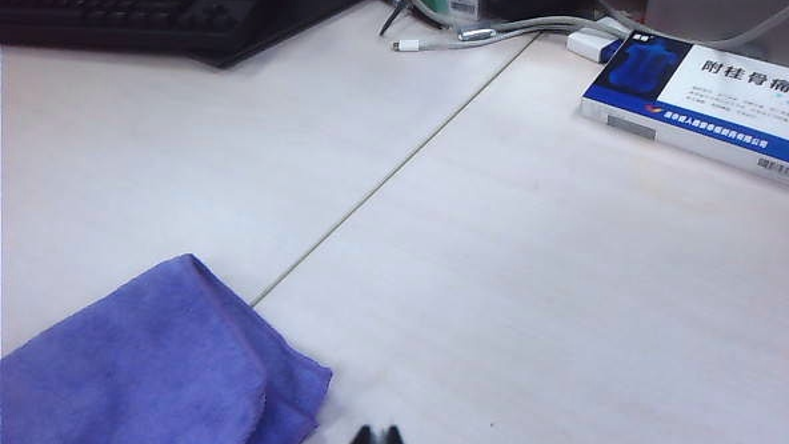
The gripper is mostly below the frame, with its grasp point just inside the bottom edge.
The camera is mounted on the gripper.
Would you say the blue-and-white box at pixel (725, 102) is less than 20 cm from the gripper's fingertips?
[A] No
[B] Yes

A

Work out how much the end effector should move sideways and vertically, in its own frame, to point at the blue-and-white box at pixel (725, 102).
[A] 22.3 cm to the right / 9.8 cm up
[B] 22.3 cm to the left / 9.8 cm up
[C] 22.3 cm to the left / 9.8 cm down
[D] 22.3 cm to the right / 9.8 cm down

D

